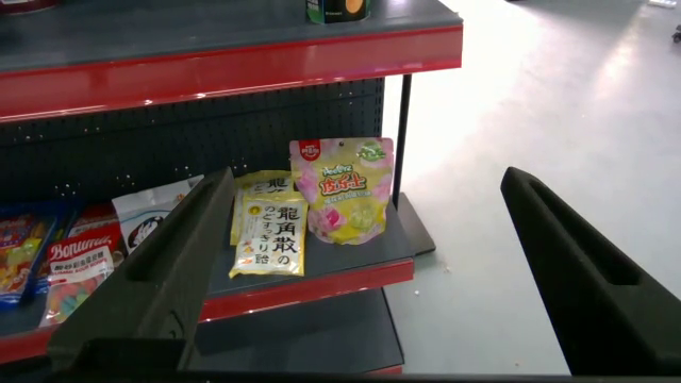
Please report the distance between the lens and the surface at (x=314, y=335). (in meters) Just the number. 0.962
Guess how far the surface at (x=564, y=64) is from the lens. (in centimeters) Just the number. 216.5
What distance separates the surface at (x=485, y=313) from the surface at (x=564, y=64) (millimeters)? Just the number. 1862
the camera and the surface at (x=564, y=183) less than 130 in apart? Yes
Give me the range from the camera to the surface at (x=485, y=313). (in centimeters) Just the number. 108.1
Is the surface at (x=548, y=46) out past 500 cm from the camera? No
